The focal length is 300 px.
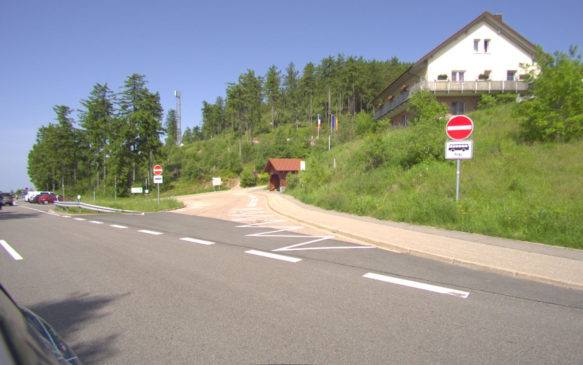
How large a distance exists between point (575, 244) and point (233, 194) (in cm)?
4052

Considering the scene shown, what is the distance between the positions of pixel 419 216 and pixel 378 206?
2531 millimetres

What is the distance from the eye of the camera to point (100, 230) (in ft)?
37.0

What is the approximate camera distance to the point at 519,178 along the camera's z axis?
33.5 ft

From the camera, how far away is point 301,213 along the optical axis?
14.0 metres

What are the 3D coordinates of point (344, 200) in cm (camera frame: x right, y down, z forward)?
(266, 87, 1410)

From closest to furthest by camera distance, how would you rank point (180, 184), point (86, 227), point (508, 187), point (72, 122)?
1. point (508, 187)
2. point (86, 227)
3. point (180, 184)
4. point (72, 122)

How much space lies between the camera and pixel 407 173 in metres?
15.0

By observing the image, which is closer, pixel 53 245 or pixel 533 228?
pixel 533 228

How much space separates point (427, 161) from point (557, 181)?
17.7 feet

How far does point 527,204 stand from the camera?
8.71m

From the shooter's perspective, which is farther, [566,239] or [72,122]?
[72,122]

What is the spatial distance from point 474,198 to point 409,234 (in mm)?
2934

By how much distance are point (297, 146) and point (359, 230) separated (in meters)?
56.1

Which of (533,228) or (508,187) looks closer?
(533,228)

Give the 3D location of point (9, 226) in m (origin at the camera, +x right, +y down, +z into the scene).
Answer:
(-12.12, 1.93, 13.25)

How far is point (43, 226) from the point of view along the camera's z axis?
13.2 metres

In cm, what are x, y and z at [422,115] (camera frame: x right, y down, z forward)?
(1046, -492, 2334)

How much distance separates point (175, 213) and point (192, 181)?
121ft

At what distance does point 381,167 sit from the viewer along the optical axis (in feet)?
57.2

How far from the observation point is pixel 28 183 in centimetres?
7486

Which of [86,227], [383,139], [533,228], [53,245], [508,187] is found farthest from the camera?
[383,139]

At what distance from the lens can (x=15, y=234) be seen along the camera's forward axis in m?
10.7
